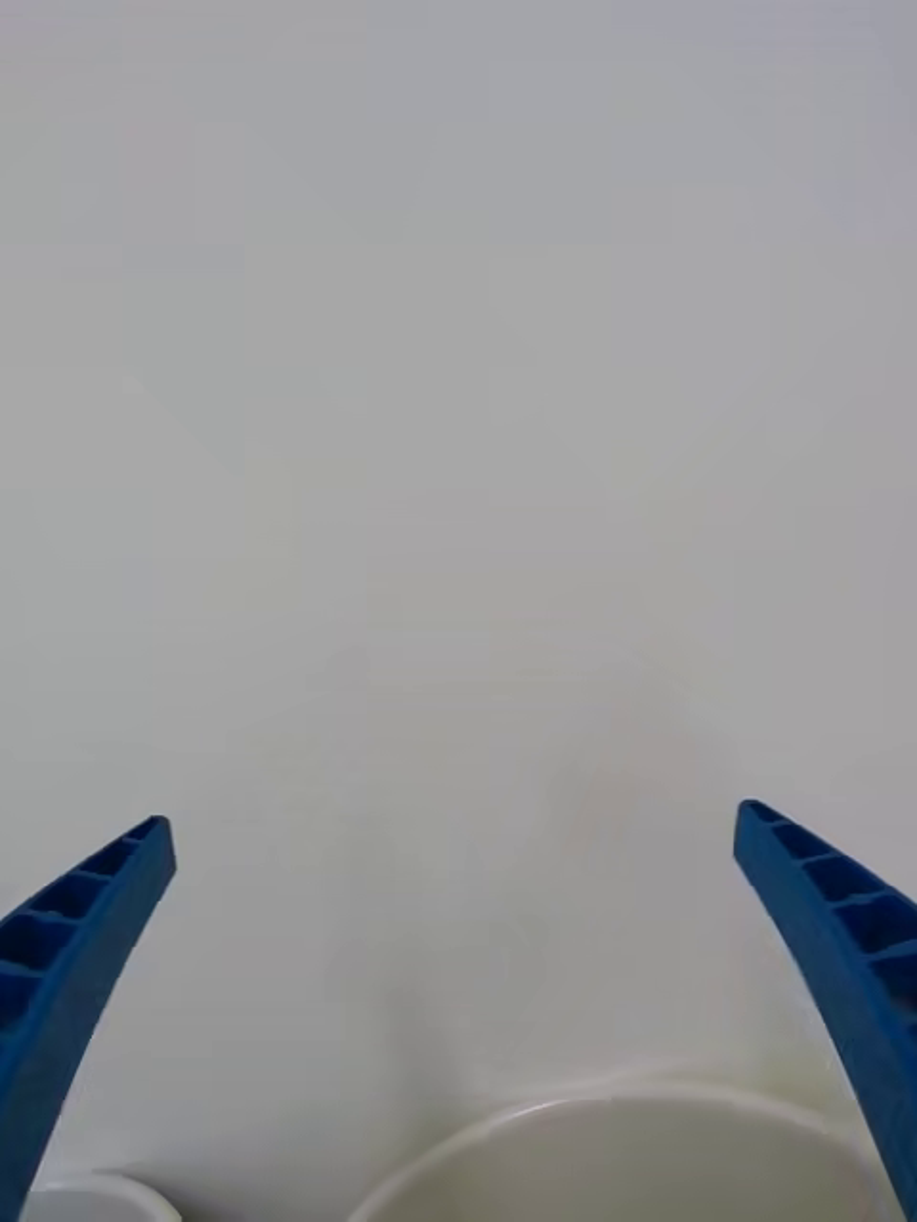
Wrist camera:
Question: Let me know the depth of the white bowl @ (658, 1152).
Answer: 23.7 cm.

